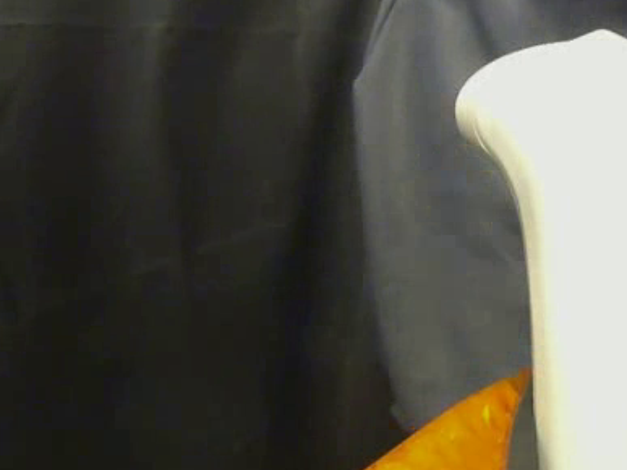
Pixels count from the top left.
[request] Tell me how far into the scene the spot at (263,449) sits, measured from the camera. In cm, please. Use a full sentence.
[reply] The camera sees the spot at (263,449) at a depth of 94.7 cm.
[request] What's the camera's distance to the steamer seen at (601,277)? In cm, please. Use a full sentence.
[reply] In this image, the depth of the steamer seen at (601,277) is roughly 10.8 cm.
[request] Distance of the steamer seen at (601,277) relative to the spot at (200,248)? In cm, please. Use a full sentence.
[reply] The segment joining the spot at (200,248) and the steamer seen at (601,277) has a length of 79.6 cm.
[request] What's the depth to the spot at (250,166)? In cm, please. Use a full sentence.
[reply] Relative to the camera, the spot at (250,166) sits at a depth of 94.3 cm.
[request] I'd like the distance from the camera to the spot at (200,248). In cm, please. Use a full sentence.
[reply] Along the camera's viewing axis, the spot at (200,248) is 86.2 cm out.
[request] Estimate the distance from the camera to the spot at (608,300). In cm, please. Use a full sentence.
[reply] The distance from the camera to the spot at (608,300) comes out to 10.6 cm.
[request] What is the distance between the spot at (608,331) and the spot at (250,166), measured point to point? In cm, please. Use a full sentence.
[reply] The real-world distance between the spot at (608,331) and the spot at (250,166) is approximately 87.2 cm.
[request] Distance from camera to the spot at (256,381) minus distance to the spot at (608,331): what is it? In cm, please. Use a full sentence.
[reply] With the spot at (608,331) set to zero depth, the spot at (256,381) sits at 84.7 cm.
